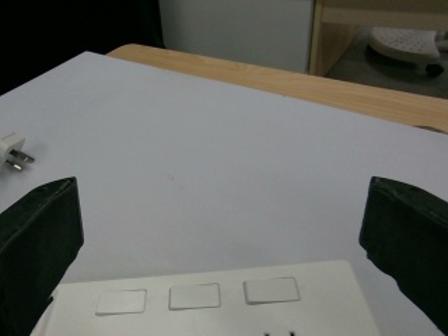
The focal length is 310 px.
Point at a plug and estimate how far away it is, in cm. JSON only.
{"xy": [6, 147], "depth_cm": 31.1}
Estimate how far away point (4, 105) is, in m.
0.460
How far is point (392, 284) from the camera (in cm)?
18.6
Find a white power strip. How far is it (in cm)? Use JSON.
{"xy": [300, 300], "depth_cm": 16.5}
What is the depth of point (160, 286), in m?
0.184
